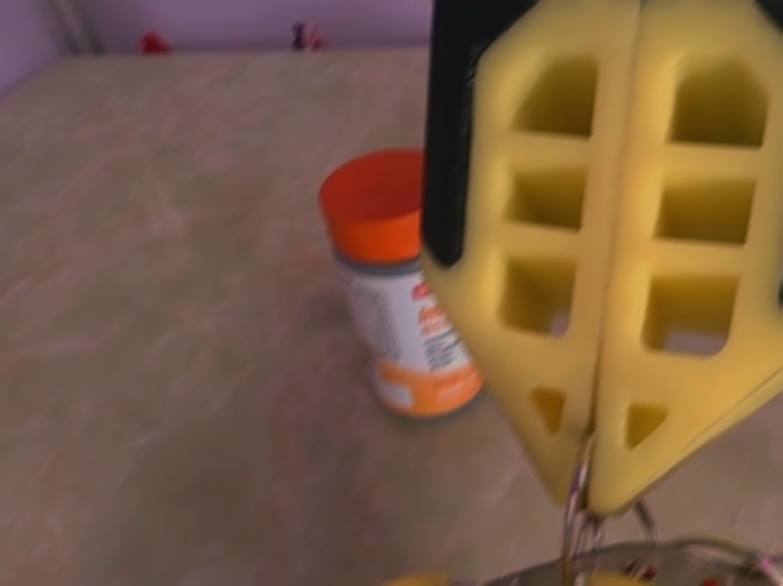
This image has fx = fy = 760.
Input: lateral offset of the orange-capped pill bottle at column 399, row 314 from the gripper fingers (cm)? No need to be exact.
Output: 5 cm to the left
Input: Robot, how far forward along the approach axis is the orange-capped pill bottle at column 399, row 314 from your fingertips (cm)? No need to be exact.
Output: around 19 cm
